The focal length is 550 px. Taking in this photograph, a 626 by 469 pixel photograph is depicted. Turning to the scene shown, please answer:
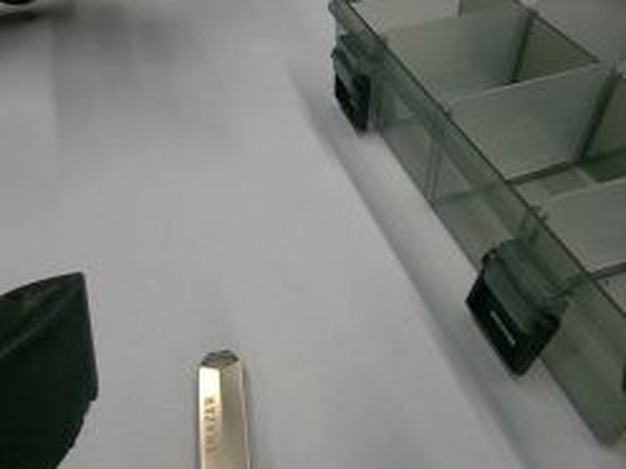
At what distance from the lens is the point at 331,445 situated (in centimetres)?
14.2

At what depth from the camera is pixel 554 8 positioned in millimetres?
219

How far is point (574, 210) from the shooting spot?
142mm

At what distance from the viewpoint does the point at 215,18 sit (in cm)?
30.9

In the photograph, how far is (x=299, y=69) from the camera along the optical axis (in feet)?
0.88

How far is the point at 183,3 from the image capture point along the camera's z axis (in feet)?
1.06

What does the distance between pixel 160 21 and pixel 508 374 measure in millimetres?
263

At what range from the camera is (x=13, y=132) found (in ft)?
0.80

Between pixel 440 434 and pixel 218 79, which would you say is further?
pixel 218 79

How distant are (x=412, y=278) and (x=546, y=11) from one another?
125 mm

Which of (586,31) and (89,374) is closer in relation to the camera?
(89,374)

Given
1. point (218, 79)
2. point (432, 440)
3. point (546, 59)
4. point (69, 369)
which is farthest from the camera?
point (218, 79)

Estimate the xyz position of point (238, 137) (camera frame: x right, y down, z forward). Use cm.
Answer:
(-3.2, -4.1, 23.5)

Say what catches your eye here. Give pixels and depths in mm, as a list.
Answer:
- white table [157,147]: 232 mm
- stick [225,419]: 145 mm

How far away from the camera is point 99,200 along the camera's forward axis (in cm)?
21.0

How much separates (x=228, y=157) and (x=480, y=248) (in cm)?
10.8

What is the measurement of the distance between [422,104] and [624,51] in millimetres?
130

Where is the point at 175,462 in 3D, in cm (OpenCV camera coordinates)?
(-3.6, 6.0, 14.0)
